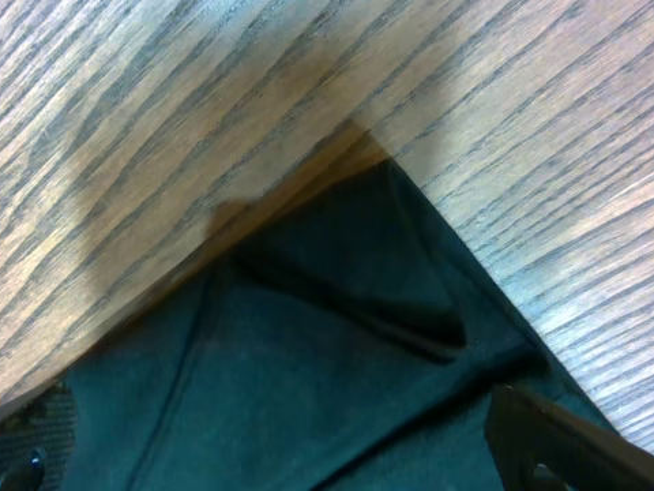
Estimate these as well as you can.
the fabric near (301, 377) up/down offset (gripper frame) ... down 4 cm
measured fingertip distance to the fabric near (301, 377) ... 6 cm
